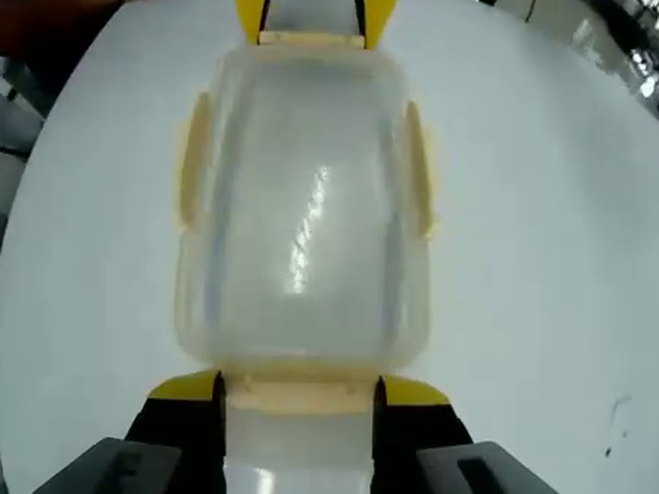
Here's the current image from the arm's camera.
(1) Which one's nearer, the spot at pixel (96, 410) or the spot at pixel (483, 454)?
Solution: Comparing how far the spot at pixel (96, 410) and the spot at pixel (483, 454) are from the camera, the nearer is the spot at pixel (483, 454).
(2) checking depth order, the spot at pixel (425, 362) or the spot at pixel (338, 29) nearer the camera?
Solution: From the camera's viewpoint, the closer of the spot at pixel (425, 362) and the spot at pixel (338, 29) is the spot at pixel (425, 362).
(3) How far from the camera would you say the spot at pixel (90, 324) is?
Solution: The spot at pixel (90, 324) appears at a camera distance of 14.6 cm.
